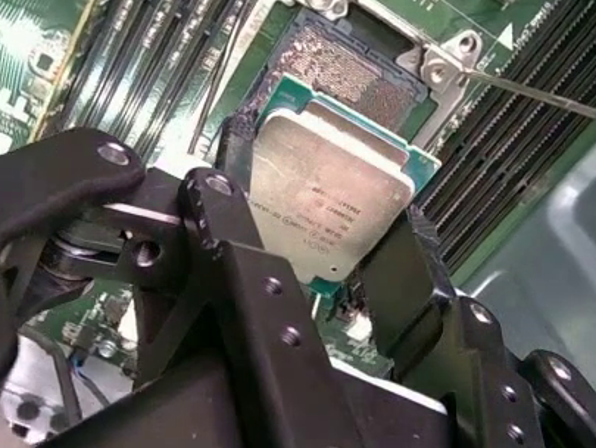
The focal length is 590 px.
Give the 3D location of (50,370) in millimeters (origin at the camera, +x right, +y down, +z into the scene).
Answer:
(-118, 70, 274)

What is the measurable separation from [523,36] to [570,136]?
4.1 centimetres

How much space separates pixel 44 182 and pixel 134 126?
0.11m

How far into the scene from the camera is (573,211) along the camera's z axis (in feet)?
0.70

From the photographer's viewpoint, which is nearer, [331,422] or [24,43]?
[331,422]

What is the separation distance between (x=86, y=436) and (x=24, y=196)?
0.04 meters

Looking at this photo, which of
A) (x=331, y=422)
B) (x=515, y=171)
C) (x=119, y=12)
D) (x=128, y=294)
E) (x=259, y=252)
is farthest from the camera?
(x=128, y=294)

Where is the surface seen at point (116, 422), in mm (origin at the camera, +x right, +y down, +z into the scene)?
(-20, 22, 64)

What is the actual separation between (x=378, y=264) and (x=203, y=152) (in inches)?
3.21

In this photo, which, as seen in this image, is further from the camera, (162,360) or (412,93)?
(412,93)

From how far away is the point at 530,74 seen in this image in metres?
0.20

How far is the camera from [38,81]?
0.630 feet

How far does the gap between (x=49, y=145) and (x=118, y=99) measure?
10.0 cm

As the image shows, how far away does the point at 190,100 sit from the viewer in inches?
7.69

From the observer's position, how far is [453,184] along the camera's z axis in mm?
216

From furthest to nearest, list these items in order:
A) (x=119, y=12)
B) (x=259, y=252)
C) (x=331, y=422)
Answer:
(x=119, y=12)
(x=259, y=252)
(x=331, y=422)

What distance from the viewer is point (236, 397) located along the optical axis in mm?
74

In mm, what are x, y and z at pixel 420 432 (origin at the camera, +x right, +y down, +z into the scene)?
(18, 31, 88)

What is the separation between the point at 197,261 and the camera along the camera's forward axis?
9.9 centimetres

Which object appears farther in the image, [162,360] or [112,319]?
[112,319]

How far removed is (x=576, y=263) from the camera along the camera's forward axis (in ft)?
0.65

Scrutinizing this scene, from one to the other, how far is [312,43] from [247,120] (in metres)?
0.05

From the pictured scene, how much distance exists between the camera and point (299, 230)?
0.16 meters
